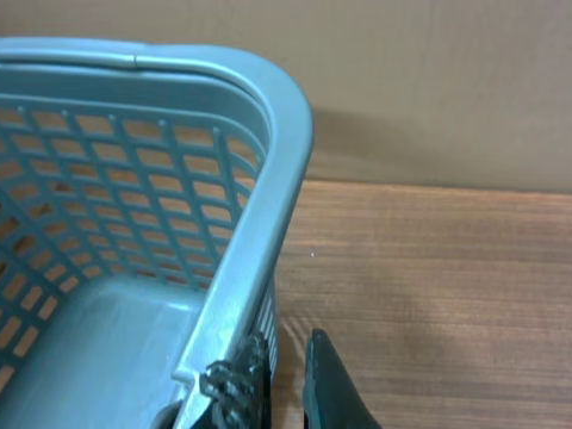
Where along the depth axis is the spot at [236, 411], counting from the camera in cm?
6.1cm.
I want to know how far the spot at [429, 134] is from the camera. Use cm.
42.3cm.
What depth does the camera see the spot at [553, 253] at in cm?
41.0cm.
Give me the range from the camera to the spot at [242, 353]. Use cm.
8.0cm.
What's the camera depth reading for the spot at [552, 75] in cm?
34.4cm.
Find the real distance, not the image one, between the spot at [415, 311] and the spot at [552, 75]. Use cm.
25.5cm.
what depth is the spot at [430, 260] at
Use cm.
42.4cm.
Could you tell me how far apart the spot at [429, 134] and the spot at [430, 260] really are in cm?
13.9cm.
